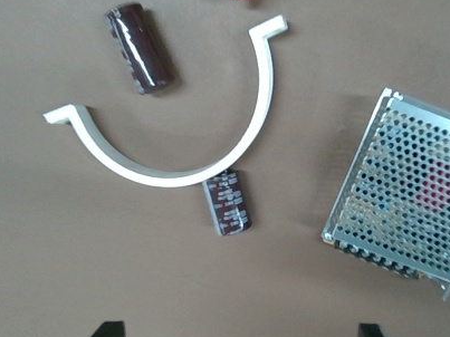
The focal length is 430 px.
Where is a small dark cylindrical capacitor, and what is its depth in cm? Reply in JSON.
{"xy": [132, 25], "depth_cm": 31.1}
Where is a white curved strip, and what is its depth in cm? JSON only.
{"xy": [72, 114], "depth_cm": 33.2}
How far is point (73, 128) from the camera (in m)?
0.359
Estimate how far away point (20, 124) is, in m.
0.362
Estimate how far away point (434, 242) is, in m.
0.316
